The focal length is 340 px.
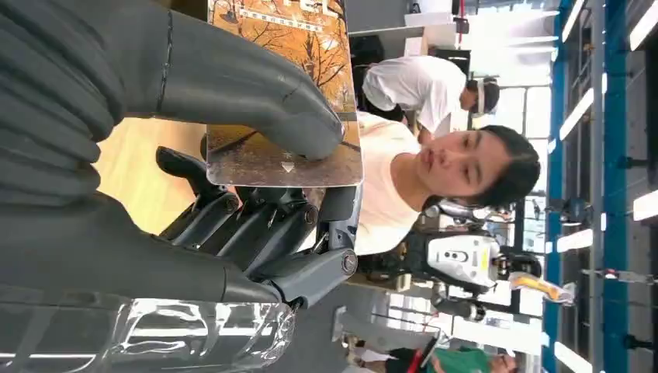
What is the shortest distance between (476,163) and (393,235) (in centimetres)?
26.4

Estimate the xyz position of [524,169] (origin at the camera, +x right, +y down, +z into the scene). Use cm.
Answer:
(39.4, -3.9, 67.3)

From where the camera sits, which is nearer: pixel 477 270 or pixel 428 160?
pixel 428 160

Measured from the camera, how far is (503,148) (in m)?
0.679

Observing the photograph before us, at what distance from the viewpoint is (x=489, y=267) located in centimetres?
170.2

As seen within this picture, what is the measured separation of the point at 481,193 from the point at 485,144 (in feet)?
0.337

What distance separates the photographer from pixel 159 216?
0.447m

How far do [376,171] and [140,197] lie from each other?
554 millimetres

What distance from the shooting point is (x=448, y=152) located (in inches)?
28.49

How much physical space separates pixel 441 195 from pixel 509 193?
14.2 cm

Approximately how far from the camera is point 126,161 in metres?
0.397

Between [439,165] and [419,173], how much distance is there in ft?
0.179

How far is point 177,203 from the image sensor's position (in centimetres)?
47.3

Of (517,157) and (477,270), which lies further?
(477,270)

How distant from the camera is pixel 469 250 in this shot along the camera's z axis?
177.7 centimetres

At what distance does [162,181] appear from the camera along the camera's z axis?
44.7 cm

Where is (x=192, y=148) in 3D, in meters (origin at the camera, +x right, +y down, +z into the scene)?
(-0.202, -0.060, 0.490)

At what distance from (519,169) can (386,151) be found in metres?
0.310

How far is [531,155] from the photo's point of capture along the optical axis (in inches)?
26.85

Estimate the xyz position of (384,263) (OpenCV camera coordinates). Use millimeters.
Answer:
(325, 440, 2001)
